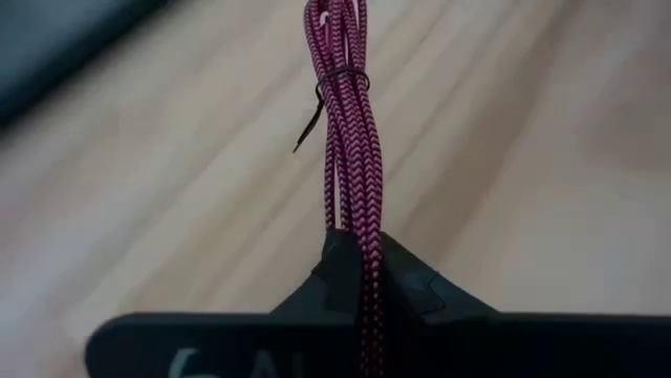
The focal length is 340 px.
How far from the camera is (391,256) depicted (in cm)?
8.6

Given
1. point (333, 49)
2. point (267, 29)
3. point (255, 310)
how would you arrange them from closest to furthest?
point (333, 49)
point (255, 310)
point (267, 29)

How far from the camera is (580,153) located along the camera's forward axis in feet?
0.551

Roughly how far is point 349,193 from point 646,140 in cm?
16.4

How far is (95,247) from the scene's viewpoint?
0.551 ft

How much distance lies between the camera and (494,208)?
161 mm

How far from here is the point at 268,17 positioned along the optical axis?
22.4cm

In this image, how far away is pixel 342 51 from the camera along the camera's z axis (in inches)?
4.81

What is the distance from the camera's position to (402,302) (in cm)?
7.0

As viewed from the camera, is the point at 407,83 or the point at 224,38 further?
the point at 224,38

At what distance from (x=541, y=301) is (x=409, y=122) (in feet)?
0.344

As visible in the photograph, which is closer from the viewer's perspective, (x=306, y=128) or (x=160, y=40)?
(x=306, y=128)

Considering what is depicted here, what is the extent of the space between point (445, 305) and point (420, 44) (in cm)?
18.1

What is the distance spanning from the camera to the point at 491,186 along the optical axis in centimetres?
16.5

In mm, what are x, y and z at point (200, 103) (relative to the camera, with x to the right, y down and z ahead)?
(-81, -53, 200)

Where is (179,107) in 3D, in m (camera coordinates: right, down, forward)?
(-0.093, -0.050, 0.200)

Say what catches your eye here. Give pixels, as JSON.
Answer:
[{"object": "maroon-and-black braided cable", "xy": [351, 158]}]

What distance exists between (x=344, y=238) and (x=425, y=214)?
0.074 metres
